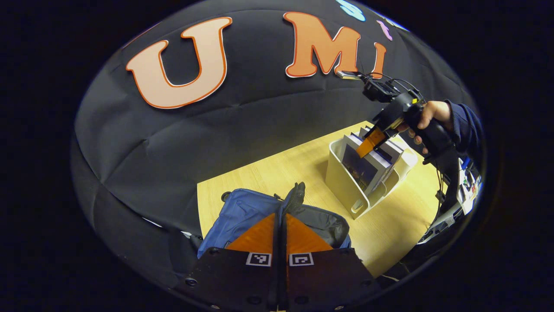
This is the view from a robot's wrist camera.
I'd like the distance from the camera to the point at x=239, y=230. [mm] 307 mm
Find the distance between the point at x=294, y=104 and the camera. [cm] 45.6 cm
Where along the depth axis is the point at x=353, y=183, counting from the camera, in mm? 324 mm
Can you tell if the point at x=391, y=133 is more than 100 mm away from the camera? yep
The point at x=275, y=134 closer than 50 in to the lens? yep
